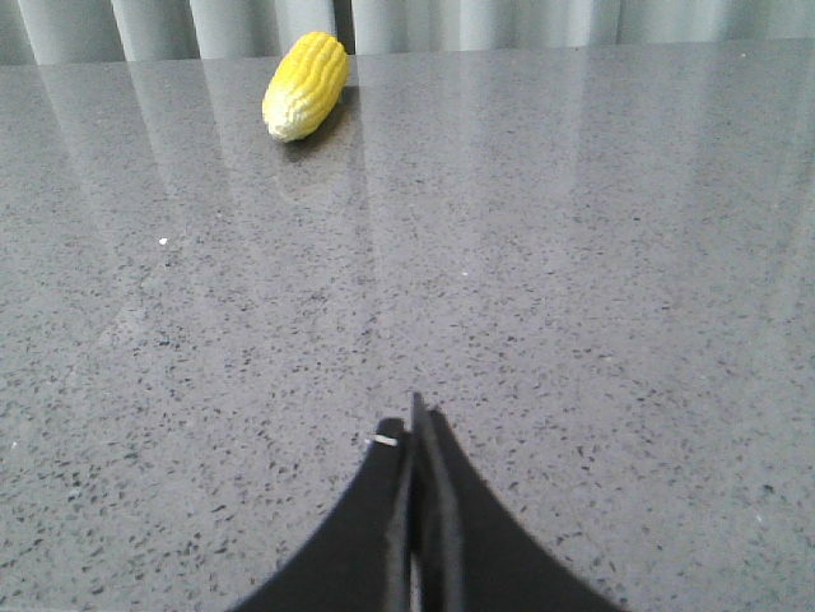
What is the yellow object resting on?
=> It is resting on a speckled gray surface that looks like a stone countertop.
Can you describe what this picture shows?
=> A dark gripper points across a speckled gray countertop toward a yellow, corn-like object lying near the back edge, with a pale ribbed surface behind it.
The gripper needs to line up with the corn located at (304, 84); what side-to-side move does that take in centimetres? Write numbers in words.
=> left: seven centimetres
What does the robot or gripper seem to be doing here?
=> It seems to be getting ready to reach for the yellow object on the counter, though it isn't holding it yet.
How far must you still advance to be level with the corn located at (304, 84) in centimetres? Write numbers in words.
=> thirty-six centimetres
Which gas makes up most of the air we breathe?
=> Nitrogen
